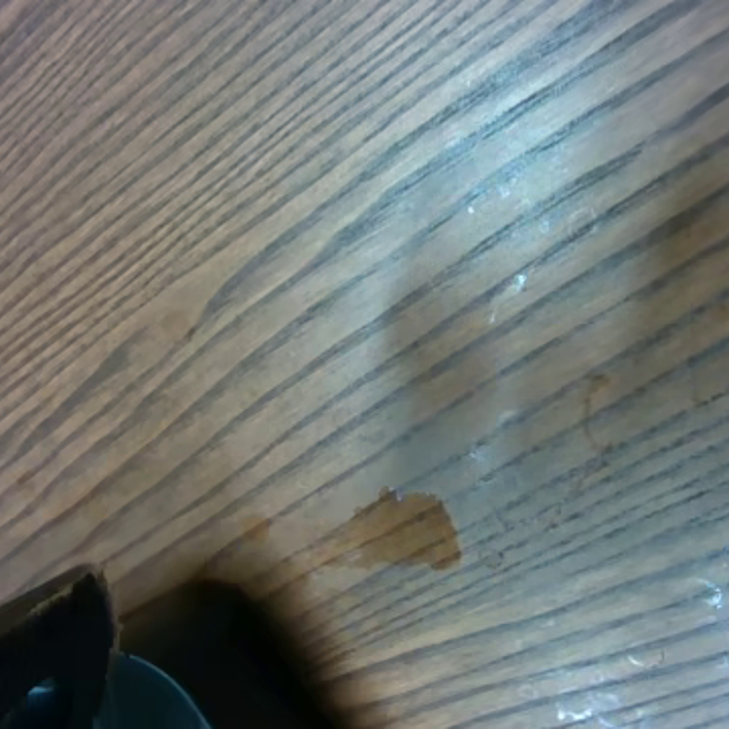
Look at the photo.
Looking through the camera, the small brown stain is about 18.8 cm away.
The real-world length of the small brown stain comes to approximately 3.7 cm.
